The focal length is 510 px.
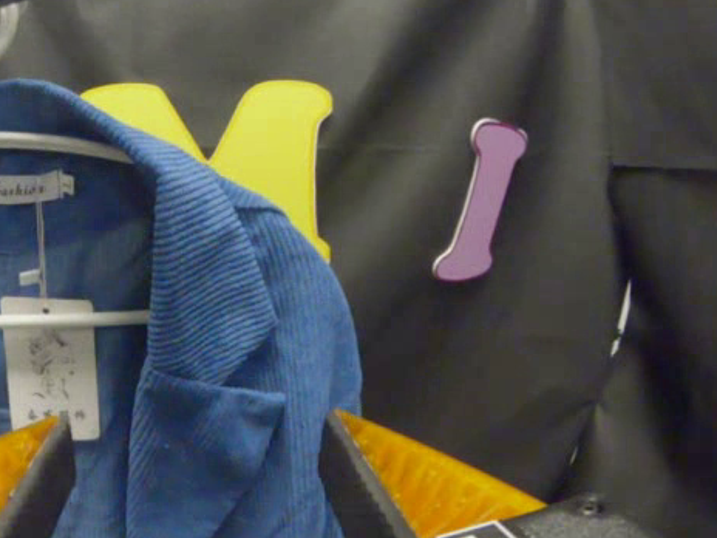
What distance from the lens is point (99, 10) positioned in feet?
1.671

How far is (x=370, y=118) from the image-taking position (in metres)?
0.683

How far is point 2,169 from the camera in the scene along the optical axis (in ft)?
0.582

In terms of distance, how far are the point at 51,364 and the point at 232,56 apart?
1.760 ft

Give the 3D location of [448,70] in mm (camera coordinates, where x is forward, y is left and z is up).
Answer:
(731, -165, 347)

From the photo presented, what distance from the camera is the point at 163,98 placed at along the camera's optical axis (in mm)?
559

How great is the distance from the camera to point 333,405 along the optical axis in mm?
275

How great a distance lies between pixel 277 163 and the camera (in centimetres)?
63.1

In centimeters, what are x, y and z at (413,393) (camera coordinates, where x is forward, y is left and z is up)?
(85.6, -10.8, -24.6)

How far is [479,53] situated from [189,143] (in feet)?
1.688

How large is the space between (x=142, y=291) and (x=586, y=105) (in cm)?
92.0

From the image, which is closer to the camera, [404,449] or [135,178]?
[404,449]

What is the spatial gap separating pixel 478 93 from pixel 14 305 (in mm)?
751

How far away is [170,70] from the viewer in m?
0.562

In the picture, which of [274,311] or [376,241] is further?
[376,241]

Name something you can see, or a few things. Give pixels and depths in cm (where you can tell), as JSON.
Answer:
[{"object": "neck label", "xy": [20, 186], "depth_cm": 18.3}, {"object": "blue jacket", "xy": [132, 390]}, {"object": "paper swing tag", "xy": [50, 365], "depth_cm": 21.3}]

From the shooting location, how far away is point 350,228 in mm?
699
